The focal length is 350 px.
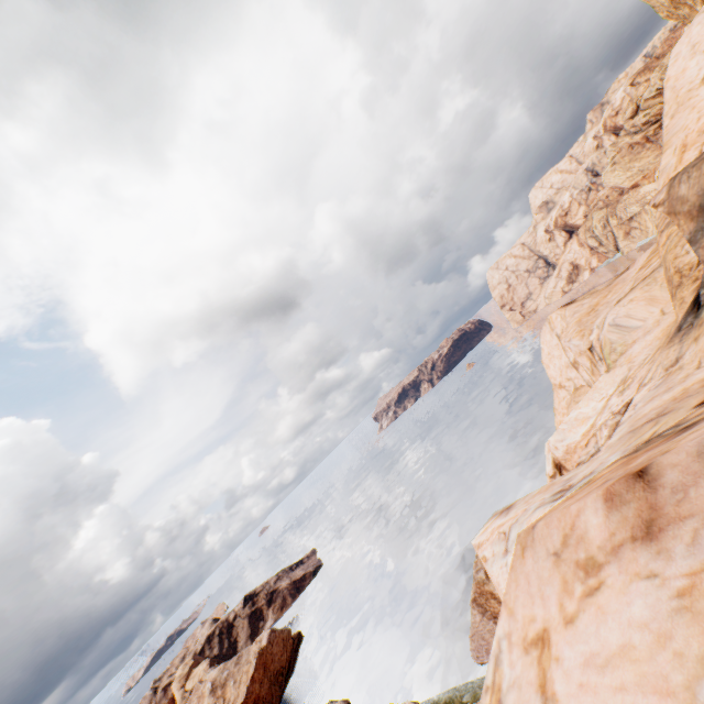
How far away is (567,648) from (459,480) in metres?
75.6

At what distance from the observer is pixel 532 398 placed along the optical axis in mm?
76562

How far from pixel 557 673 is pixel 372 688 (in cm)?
5474

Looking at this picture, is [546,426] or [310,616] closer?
[546,426]

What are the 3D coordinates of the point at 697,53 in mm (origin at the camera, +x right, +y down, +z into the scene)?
(17629, -15219, 17938)

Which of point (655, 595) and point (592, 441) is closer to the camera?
point (655, 595)

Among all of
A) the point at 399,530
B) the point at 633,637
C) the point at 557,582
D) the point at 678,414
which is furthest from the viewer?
the point at 399,530

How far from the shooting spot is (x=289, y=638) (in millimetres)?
64688

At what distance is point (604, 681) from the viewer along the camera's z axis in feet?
9.18

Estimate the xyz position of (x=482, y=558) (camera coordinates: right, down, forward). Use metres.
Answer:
(4.06, 6.43, 10.98)

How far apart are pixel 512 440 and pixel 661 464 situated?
7201 centimetres

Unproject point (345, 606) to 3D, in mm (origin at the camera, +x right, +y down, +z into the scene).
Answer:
(-1141, 48018, 66375)

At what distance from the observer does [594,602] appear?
337cm

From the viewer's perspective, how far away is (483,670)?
33000 mm

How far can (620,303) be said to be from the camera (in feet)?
57.7

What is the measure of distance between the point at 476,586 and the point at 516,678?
44.2 metres

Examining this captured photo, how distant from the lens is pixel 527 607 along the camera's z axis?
4.30 meters

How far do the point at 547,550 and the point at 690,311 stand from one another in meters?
12.1

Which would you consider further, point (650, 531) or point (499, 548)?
point (499, 548)

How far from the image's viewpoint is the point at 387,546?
73938mm

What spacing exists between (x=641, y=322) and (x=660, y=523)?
1738cm

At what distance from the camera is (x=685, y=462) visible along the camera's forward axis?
3.18m

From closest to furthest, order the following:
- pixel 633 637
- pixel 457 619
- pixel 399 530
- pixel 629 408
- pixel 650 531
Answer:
pixel 633 637
pixel 650 531
pixel 629 408
pixel 457 619
pixel 399 530
